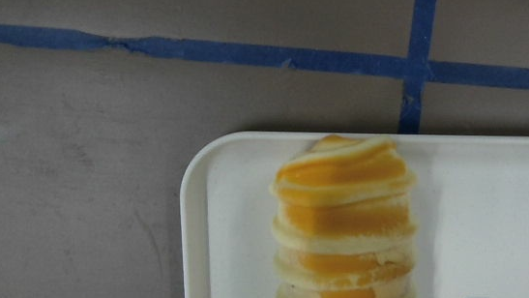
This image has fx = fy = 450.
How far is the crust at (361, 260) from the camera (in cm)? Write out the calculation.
True size ≈ 6.4 cm
Edges: (274, 260), (415, 260)
Size in pixels = 415 - 274 = 141 px
Depth = focal length * true size / size in pixels = 450 * 6.4 / 141 = 20.4 cm
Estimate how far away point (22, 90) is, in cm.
22.3
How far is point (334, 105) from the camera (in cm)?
22.0
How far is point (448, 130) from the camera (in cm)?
22.1
